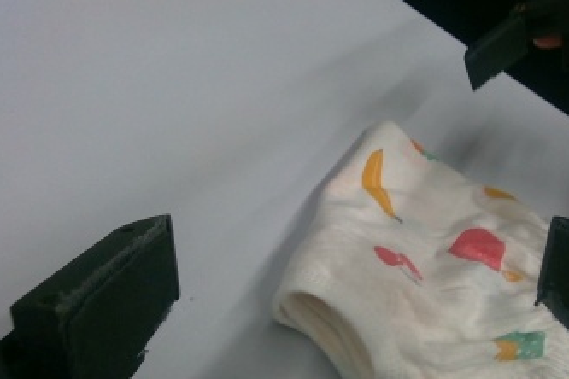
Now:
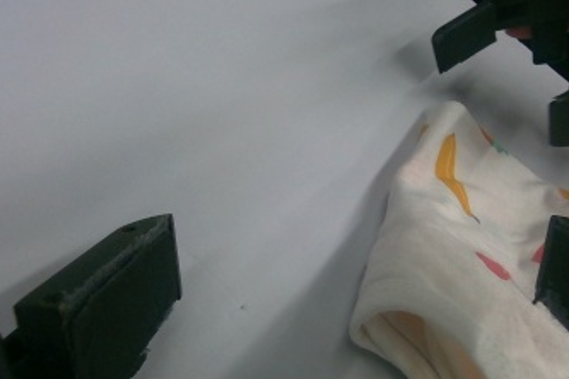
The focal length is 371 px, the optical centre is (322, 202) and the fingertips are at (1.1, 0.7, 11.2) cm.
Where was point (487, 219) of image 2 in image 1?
[411, 219]
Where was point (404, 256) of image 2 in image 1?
[309, 252]
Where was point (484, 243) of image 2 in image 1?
[399, 239]
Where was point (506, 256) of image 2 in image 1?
[423, 249]
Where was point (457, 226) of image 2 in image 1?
[370, 226]
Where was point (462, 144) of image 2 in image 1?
[390, 156]
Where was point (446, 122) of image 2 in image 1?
[375, 139]
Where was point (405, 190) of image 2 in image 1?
[327, 200]
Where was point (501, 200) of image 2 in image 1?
[428, 202]
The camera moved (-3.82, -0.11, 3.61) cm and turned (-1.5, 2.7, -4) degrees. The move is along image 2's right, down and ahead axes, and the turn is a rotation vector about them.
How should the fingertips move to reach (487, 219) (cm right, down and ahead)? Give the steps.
In image 1: (411, 219)
Lens distortion: small
Without the rotation = (411, 219) rotated by (1.5, -2.7, 4) degrees = (392, 215)
Disparity in x = 392 - 487 = -95 px
Pixels from centre = 392 - 322 = 70 px
Depth = (focal length × move right - pixels from centre × move ahead) / disparity = (371 × (-3.82) - 70 × 3.61) / (-95) = (-1417.22 - 252.7) / (-95) = -1669.92 / (-95) = 17.6 cm
Right of the camera = (x - centre x) × depth / focal length = (487 - 322) × 17.6 / 371 = 7.8 cm
Down from the camera = (y - centre y) × depth / focal length = (219 - 202) × 17.6 / 371 = 0.8 cm
Offset = (right, down, depth) - fingertips = (7.8, 0.8, 17.6) - (1.1, 0.7, 11.2) = (6.7, 0.1, 6.4) cm
Would the fingertips close on that exact spot? no
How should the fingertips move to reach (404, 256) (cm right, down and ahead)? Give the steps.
In image 1: (309, 252)
Lens distortion: small
Without the rotation = (309, 252) rotated by (1.5, -2.7, 4) degrees = (288, 241)
Disparity in x = 288 - 404 = -116 px
Pixels from centre = 288 - 322 = -34 px
Depth = (focal length × move right - pixels from centre × move ahead) / disparity = (371 × (-3.82) - (-34) × 3.61) / (-116) = (-1417.22 - (-122.74)) / (-116) = -1294.48 / (-116) = 11.2 cm
Right of the camera = (x - centre x) × depth / focal length = (404 - 322) × 11.2 / 371 = 2.5 cm
Down from the camera = (y - centre y) × depth / focal length = (256 - 202) × 11.2 / 371 = 1.6 cm
Offset = (right, down, depth) - fingertips = (2.5, 1.6, 11.2) - (1.1, 0.7, 11.2) = (1.4, 0.9, 0.0) cm
Would the fingertips close on that exact spot? yes
